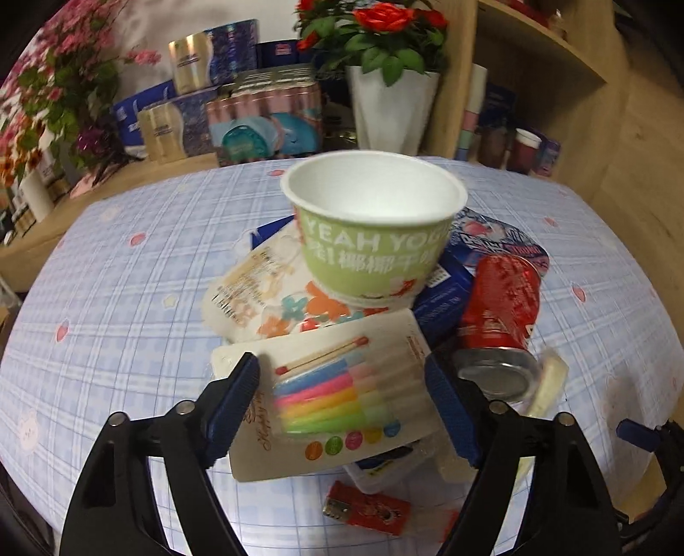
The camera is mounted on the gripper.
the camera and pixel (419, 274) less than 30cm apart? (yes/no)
Yes.
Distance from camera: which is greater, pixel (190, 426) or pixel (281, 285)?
Pixel (281, 285).
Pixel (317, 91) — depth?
35.6cm.
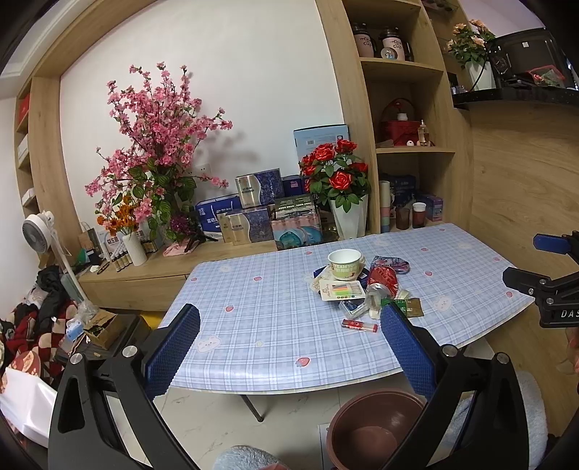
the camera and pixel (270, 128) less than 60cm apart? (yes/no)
No.
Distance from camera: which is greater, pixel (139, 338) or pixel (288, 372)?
Pixel (139, 338).
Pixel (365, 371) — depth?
37.6cm.
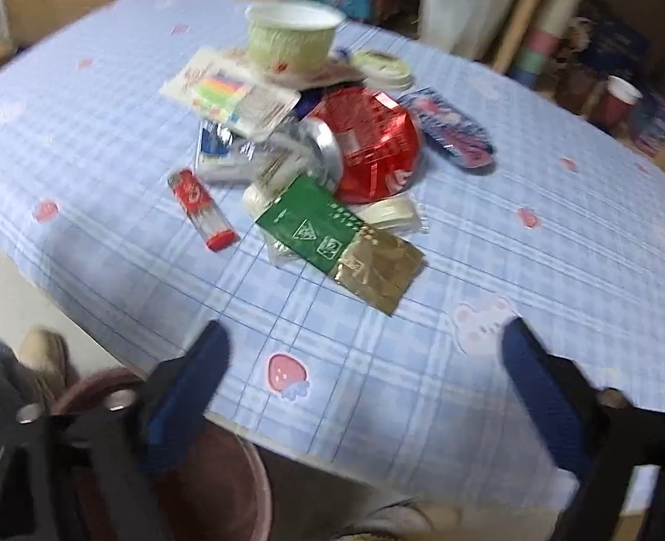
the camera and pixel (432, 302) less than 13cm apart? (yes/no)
No.
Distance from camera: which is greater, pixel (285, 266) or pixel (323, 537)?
Pixel (323, 537).
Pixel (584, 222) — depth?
34.2cm.
